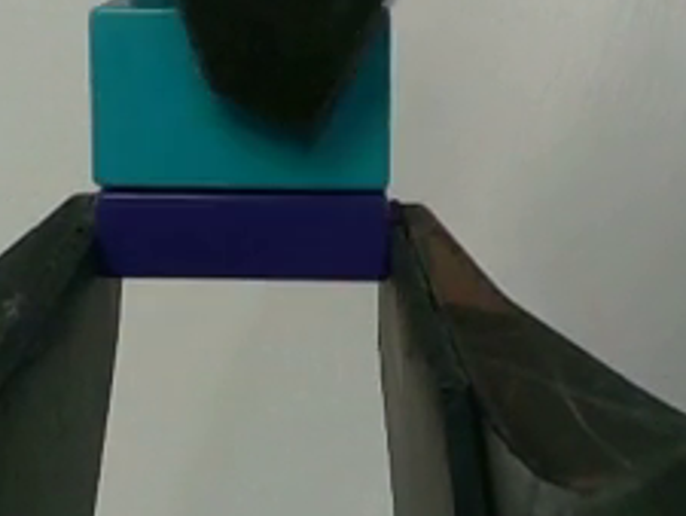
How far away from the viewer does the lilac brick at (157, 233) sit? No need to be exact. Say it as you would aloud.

One hundred twenty-eight millimetres

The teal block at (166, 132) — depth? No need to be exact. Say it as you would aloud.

One hundred twenty-five millimetres

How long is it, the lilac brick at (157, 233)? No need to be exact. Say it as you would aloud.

Thirty-one millimetres

